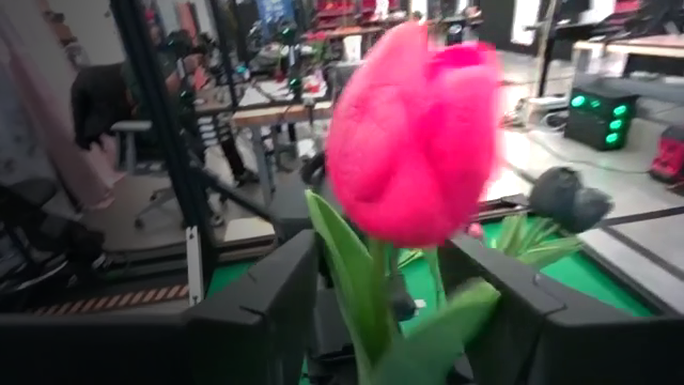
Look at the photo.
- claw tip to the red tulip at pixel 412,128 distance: 5 cm
